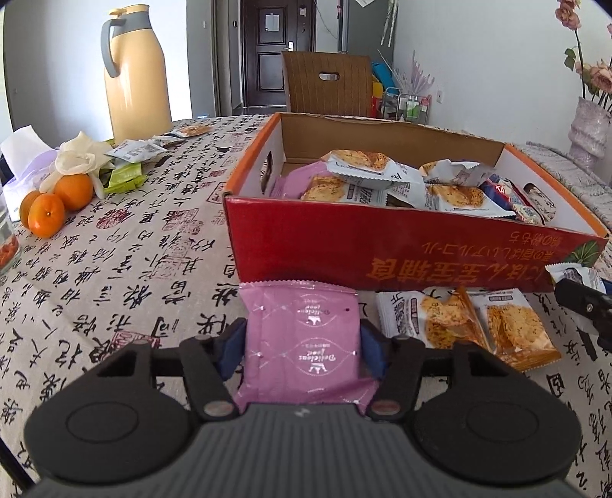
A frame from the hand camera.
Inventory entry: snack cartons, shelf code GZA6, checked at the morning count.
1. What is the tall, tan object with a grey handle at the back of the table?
It is a jug that looks like a thermal carafe.
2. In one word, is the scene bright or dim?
Bright
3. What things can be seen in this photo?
A table holds a red box of wrapped snacks, more snack packets, oranges and a tall jug, with a chair, flowers and a door also in view.
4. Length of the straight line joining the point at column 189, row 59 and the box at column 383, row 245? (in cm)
The point at column 189, row 59 and the box at column 383, row 245 are 285.3 cm apart.
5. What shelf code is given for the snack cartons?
Shelf code GZA6
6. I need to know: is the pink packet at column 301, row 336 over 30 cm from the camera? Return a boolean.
false
